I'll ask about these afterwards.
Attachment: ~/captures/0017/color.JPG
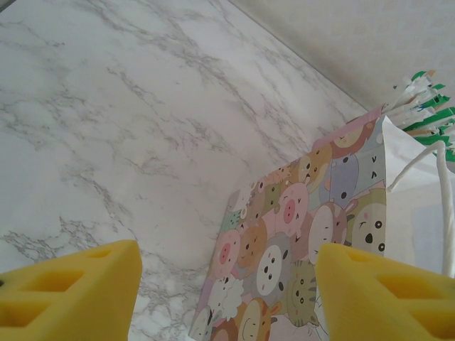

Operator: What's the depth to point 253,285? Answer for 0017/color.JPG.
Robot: 29.1 cm.
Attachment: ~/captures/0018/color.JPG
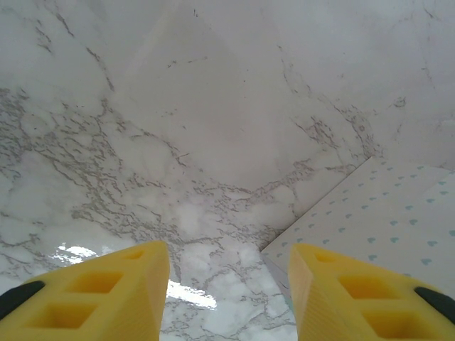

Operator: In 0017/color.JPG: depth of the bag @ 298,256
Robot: 24.9 cm.
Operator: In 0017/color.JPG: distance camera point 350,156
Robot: 24.3 cm.
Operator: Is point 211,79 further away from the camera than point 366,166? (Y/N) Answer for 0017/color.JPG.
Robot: Y.
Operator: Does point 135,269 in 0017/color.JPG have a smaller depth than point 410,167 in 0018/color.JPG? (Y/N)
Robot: Y.
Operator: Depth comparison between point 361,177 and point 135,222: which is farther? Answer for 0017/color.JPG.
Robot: Point 135,222.
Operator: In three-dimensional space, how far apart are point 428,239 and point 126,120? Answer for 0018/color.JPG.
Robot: 14.8 cm.
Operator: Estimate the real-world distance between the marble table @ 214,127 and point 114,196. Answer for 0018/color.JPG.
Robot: 6.0 cm.
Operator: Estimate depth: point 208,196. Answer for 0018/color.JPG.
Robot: 15.2 cm.
